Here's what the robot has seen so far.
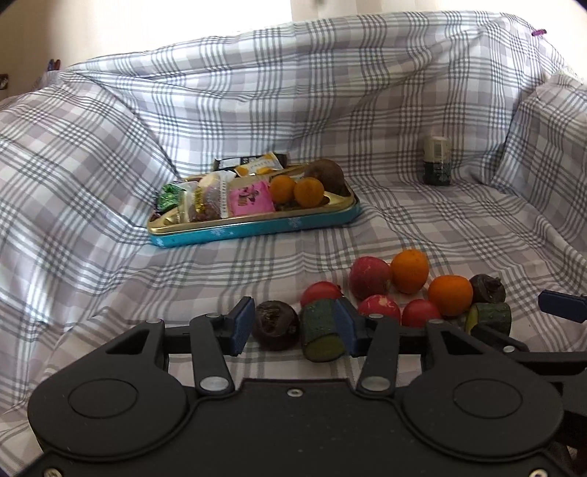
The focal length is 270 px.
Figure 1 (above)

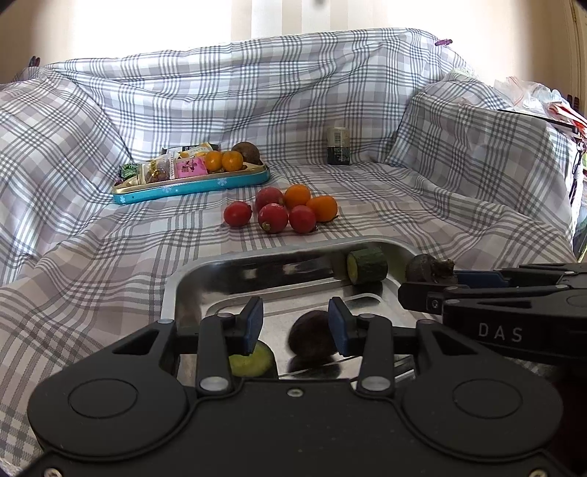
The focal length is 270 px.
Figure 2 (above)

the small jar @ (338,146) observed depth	617 millimetres
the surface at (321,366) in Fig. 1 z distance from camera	188 millimetres
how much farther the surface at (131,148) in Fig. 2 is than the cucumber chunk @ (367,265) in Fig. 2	287 millimetres
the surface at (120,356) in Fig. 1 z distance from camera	63 millimetres
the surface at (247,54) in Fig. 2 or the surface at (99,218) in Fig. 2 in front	The surface at (99,218) in Fig. 2
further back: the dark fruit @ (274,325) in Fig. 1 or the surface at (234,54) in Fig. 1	The surface at (234,54) in Fig. 1
